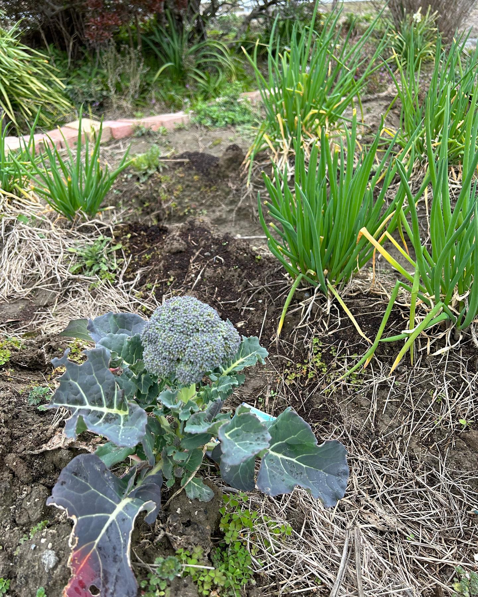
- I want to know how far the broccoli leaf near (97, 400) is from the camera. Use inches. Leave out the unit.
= 27.2
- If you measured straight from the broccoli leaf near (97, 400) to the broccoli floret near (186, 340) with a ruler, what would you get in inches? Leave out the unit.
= 5.1
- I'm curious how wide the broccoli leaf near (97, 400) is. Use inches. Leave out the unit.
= 3.3
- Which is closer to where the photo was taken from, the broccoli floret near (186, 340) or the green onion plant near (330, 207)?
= broccoli floret
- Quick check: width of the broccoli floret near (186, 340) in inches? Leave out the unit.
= 4.2
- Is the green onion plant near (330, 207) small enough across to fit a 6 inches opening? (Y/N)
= N
